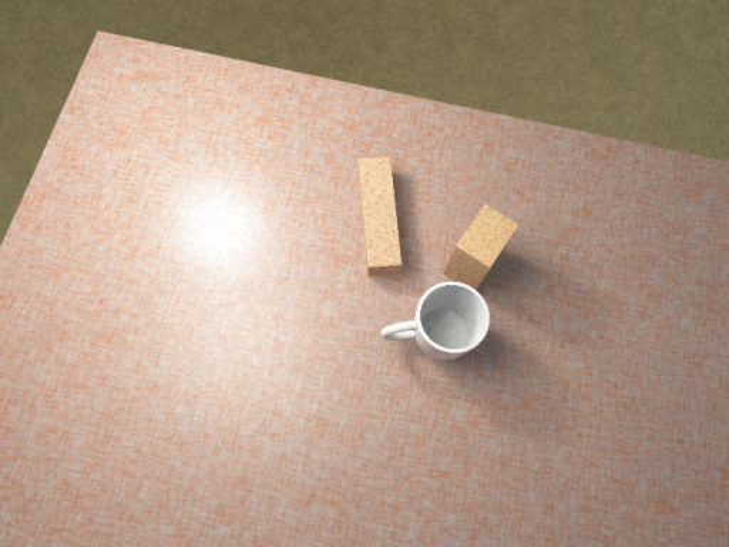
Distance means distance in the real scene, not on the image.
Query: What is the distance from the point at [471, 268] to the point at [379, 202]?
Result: 5.6 inches
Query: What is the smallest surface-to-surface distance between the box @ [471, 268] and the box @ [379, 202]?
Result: 2.1 inches
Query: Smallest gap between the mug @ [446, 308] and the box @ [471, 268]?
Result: 1.0 inches
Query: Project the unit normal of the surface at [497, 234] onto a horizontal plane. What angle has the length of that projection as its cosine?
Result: 90 degrees
